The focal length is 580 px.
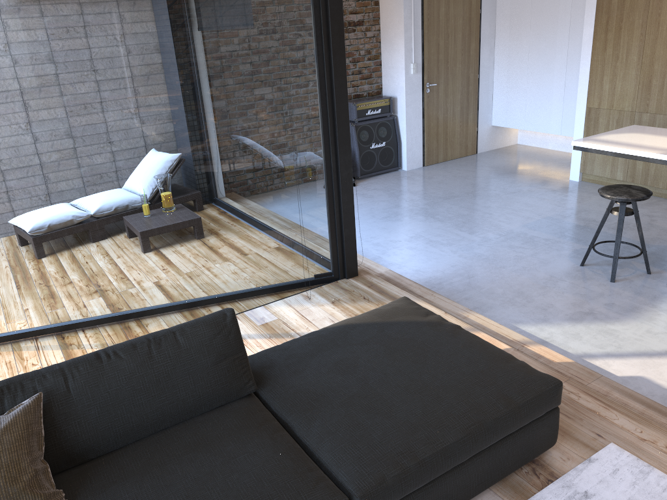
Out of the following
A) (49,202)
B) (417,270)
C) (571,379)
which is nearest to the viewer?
(571,379)

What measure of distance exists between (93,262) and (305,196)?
1408mm

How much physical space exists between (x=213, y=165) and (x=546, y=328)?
2.35 m

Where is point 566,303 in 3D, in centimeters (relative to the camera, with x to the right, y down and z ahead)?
(160, 30, 398)

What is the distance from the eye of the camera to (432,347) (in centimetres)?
249

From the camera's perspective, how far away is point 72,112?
3.28 meters

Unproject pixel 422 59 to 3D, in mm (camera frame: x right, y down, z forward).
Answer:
(1101, -2469, 7151)

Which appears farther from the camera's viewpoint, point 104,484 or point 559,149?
point 559,149

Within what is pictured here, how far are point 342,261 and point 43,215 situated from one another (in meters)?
1.92

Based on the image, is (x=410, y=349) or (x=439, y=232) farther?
(x=439, y=232)

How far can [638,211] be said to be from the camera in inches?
164

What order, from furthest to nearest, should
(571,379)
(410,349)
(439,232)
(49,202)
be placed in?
(439,232), (49,202), (571,379), (410,349)

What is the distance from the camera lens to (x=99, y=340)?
11.8ft

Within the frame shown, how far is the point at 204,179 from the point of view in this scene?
11.9 ft

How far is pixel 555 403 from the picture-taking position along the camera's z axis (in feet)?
7.47

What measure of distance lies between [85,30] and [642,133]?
406cm

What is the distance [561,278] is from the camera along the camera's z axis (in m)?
4.33

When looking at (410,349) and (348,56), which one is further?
(348,56)

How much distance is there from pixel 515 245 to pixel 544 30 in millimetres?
3523

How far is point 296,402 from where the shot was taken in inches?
88.5

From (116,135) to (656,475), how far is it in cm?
318

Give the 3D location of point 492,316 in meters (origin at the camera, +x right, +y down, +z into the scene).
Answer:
(1.07, 0.39, 3.88)

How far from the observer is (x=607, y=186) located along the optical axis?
4.28 m
